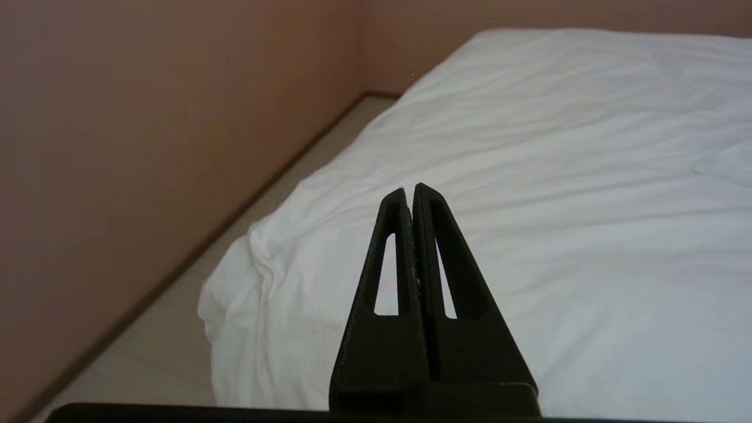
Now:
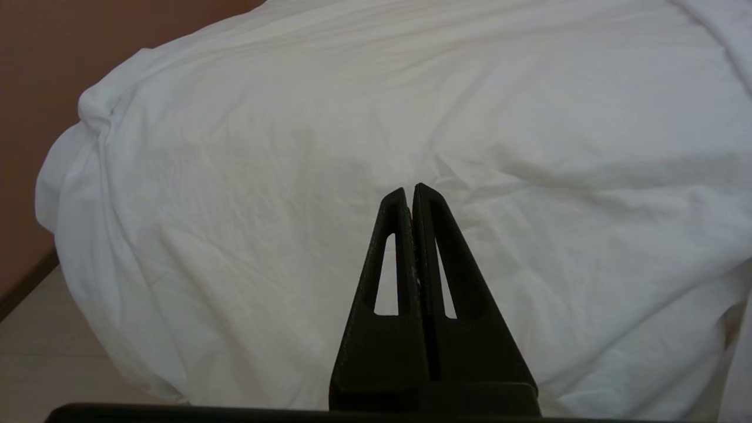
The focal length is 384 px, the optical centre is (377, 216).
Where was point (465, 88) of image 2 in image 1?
[579, 334]
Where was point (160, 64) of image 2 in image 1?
[313, 215]
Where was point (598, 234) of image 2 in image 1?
out of view
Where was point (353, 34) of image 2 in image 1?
[480, 213]
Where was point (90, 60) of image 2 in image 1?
[229, 105]
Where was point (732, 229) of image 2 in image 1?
out of view
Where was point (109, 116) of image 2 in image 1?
[270, 261]
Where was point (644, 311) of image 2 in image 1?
out of view
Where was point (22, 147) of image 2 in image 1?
[168, 181]
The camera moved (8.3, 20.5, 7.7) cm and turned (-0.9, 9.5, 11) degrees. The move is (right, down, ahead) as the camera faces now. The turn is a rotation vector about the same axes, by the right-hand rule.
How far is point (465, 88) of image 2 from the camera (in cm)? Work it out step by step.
Same point in image 1: (579, 334)
Lens distortion: small
Corrected for the turn = (579, 334) rotated by (0.9, -9.5, -11) degrees = (520, 287)
Disparity in y = 287 - 88 = 199 px
Pixels from centre = 287 - 216 = 71 px
Depth = (focal length * move down - pixels from centre * move ahead) / disparity = (384 * 20.5 - 71 * 7.7) / 199 = (7872 - 546.7) / 199 = 7325.3 / 199 = 36.8 cm
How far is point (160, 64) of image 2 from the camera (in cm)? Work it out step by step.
Same point in image 1: (313, 215)
Lens distortion: small
Corrected for the turn = (313, 215) rotated by (0.9, -9.5, -11) degrees = (246, 228)
Disparity in y = 228 - 64 = 164 px
Pixels from centre = 228 - 216 = 12 px
Depth = (focal length * move down - pixels from centre * move ahead) / disparity = (384 * 20.5 - 12 * 7.7) / 164 = (7872 - 92.4) / 164 = 7779.6 / 164 = 47.4 cm
